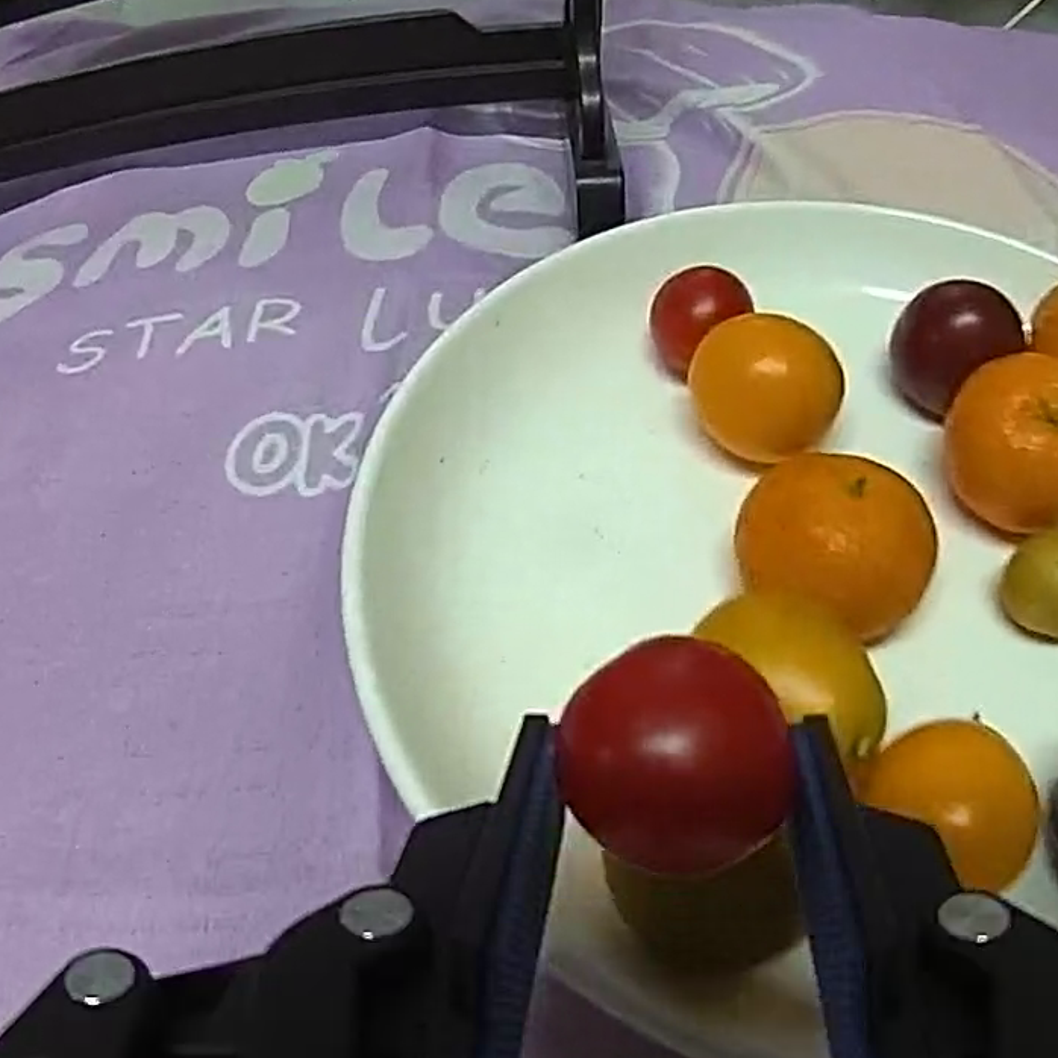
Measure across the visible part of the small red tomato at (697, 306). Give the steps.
Actual size: about 3.0 cm
Opposite edges: (655, 352), (730, 272)
Size in pixels = sqrt((730 - 655)^2 + (352 - 272)^2) = 110 px
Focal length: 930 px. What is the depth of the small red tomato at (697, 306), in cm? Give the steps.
Distance = focal length * actual size / size in pixels = 930 * 3.0 / 110 = 25.4 cm
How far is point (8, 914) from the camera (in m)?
0.149
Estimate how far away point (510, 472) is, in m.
0.228
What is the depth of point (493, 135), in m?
0.357
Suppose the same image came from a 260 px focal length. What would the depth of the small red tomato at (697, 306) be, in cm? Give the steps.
Distance = focal length * actual size / size in pixels = 260 * 3.0 / 110 = 7.1 cm
